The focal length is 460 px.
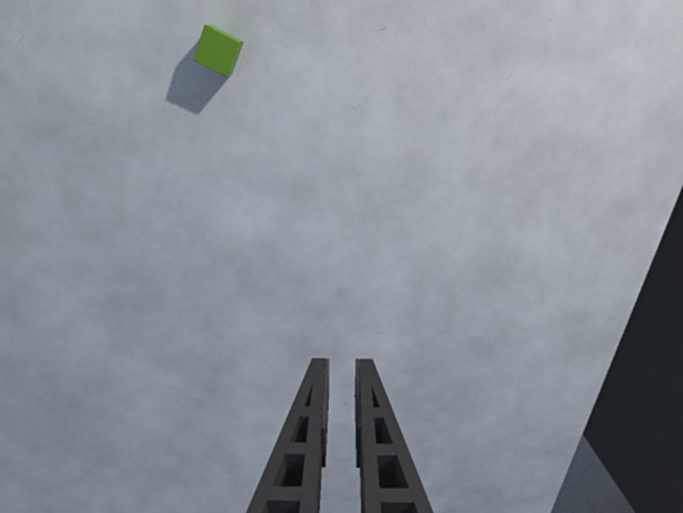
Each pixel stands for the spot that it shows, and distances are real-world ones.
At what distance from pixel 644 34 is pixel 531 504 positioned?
18.48 inches

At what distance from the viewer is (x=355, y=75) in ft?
1.008

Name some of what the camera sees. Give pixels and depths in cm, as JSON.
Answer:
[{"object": "block", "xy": [218, 50], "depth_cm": 27.7}]

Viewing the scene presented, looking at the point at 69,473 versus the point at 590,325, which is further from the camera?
the point at 69,473

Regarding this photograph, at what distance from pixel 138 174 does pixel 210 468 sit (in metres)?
0.299

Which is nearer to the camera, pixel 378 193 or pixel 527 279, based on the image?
pixel 378 193

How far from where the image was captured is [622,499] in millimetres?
1826

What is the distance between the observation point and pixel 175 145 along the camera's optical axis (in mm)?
321

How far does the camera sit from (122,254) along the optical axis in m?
0.354

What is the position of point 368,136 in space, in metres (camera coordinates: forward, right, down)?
(0.325, 0.019, -0.085)

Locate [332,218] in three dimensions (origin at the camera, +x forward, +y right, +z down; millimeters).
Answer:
(351, -7, -29)

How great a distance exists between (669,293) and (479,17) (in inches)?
18.23

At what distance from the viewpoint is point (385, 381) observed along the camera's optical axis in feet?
1.386

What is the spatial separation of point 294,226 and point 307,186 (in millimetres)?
33

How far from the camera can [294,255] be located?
0.362 metres

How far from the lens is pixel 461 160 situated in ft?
1.105

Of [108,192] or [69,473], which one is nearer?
[108,192]

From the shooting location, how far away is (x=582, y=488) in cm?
178.4
